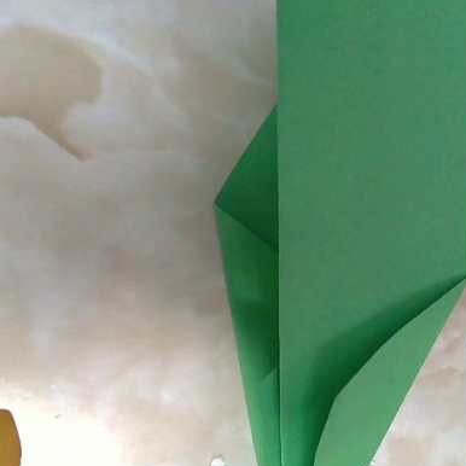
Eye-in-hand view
Q: Should the hand be moved left or right to match up with the green paper sheet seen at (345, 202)?
A: Right
Q: In the direction the gripper is pointing, how far off is the green paper sheet?
A: 2.3 inches
Q: Measure how far the green paper sheet sits above or below the gripper's centerline in the wrist view.
A: Up: 1.1 inches
